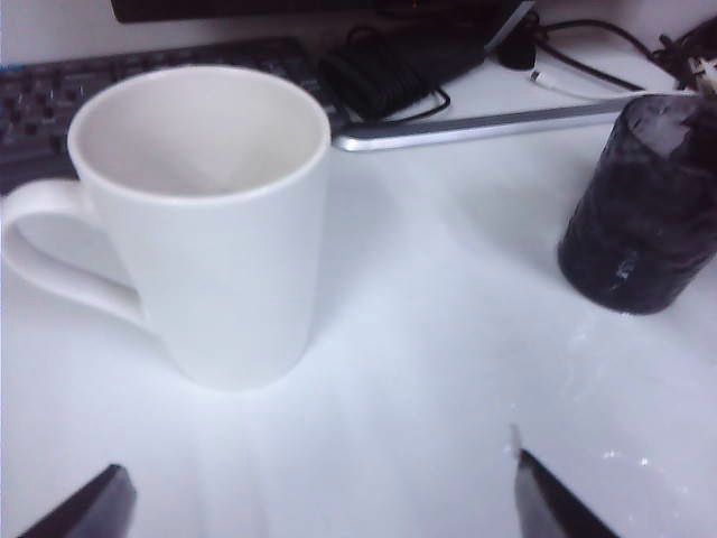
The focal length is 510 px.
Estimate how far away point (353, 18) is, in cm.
43.6
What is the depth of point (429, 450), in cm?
22.8
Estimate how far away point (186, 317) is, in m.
0.194
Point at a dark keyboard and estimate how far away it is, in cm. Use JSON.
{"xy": [40, 94], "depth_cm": 35.1}
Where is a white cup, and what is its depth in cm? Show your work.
Location: (199, 161)
Endpoints: (128, 318), (274, 76)
Size in the image = √((274 - 128)² + (318 - 76)²) = 283 px
True size ≈ 12.1 cm
Depth = focal length · true size / size in the image = 510 · 12.1 / 283 = 21.8 cm
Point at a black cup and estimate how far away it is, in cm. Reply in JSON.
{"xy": [641, 235], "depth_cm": 25.1}
